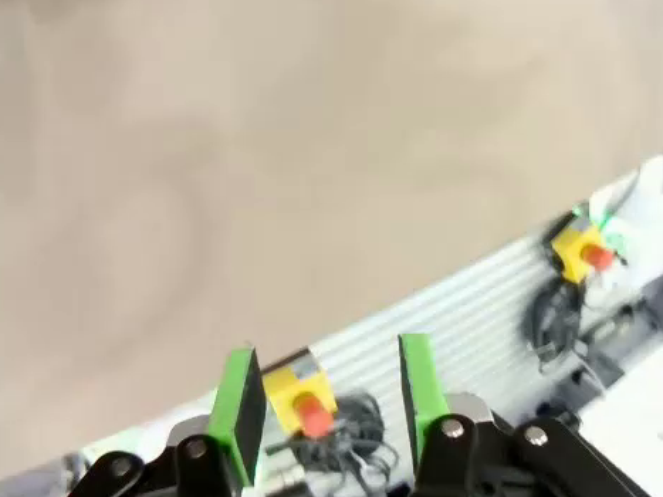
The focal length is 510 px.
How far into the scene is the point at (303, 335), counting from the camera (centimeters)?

45.4cm.

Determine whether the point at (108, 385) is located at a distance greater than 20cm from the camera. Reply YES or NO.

YES.

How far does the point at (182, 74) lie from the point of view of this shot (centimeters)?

31.6cm.

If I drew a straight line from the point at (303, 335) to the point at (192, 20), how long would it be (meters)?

0.278m.

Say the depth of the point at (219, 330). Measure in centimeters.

41.2cm.

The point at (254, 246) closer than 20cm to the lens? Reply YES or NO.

NO.

